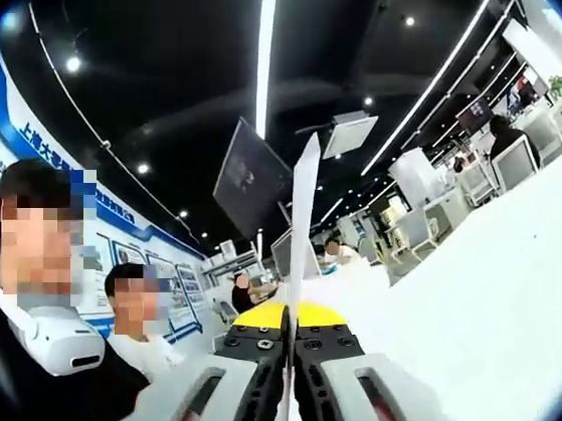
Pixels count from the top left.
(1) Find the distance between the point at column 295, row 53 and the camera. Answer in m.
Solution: 1.897
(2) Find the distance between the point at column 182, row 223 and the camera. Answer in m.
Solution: 4.306
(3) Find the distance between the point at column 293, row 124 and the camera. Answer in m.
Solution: 3.057
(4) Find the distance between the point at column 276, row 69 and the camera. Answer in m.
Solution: 2.054
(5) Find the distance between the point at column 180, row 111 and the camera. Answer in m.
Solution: 1.991
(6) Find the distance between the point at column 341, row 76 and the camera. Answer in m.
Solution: 2.433
